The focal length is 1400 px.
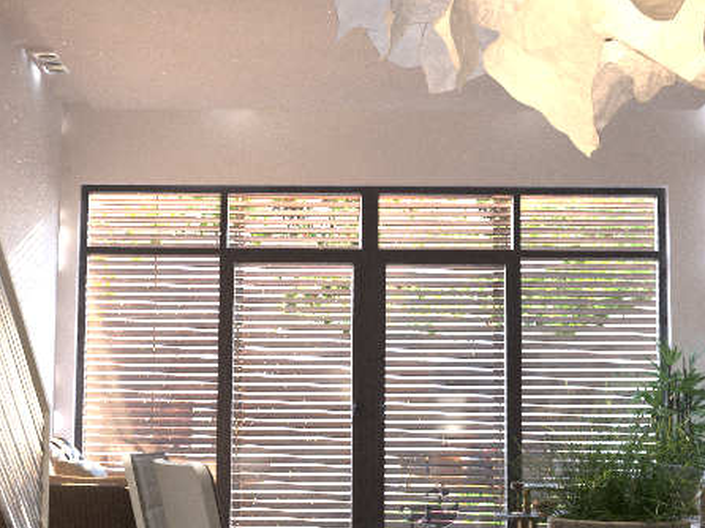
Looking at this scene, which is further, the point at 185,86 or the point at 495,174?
the point at 495,174

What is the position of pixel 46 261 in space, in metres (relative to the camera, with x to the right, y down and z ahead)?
(-2.28, -0.02, 10.29)

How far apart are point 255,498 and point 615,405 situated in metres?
2.86

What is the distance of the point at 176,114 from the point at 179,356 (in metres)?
1.90

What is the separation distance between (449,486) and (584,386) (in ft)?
4.23

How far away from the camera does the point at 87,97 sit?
10.2 metres

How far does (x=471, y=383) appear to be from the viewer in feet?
35.8

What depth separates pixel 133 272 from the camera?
11.0 meters

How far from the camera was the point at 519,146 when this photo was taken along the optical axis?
10966mm

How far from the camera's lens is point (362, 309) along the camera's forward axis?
10885 millimetres

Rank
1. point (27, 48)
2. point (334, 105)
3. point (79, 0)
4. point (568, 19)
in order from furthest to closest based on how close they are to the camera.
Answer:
point (334, 105), point (27, 48), point (79, 0), point (568, 19)

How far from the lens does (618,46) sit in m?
2.66

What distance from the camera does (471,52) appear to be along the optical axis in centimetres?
236

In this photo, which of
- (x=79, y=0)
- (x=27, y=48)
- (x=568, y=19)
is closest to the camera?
(x=568, y=19)

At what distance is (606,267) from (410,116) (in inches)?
75.8

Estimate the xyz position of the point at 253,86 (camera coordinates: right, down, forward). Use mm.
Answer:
(-704, -1259, 9919)

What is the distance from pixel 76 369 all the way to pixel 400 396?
2.53 meters

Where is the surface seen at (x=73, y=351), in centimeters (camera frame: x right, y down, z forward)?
(-216, 68, 1069)

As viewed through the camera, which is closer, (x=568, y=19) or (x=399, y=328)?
(x=568, y=19)

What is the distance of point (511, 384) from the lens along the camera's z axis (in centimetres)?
1084

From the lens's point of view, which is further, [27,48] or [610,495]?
[27,48]

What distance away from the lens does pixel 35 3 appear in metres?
8.01

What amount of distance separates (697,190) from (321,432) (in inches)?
135
